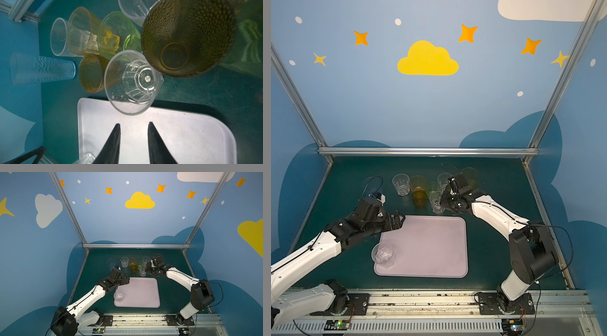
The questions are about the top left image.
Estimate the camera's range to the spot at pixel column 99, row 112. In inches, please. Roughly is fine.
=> 11 in.
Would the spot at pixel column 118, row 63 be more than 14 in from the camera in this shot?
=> No.
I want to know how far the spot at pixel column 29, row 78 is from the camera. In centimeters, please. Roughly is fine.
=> 24 cm or so.
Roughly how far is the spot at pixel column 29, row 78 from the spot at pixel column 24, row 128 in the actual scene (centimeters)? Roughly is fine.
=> Roughly 45 cm in a straight line.
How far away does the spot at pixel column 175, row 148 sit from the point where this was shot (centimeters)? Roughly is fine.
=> The depth is 18 cm.
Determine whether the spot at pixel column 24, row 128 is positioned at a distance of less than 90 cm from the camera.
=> Yes.
